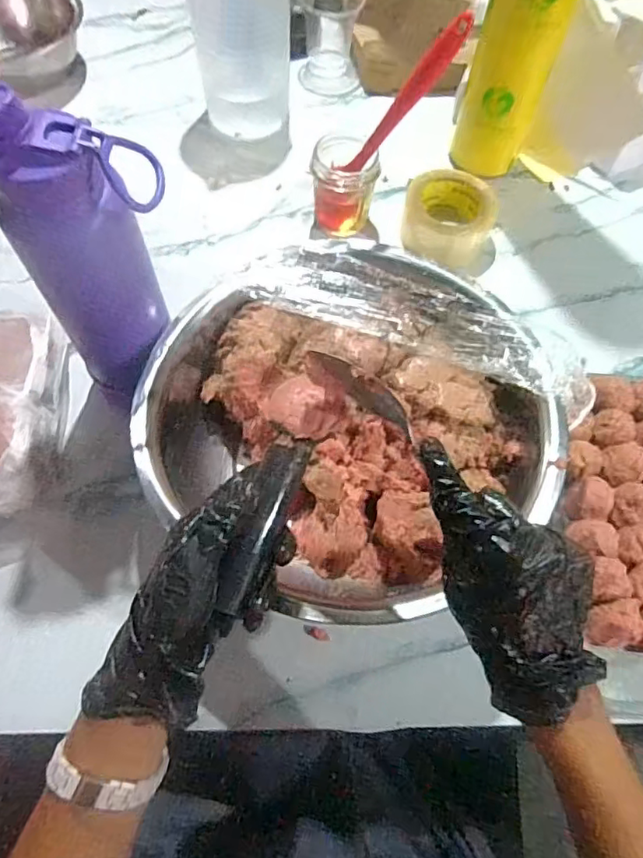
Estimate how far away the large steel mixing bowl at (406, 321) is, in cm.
52.0
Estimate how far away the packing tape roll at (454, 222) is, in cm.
67.5
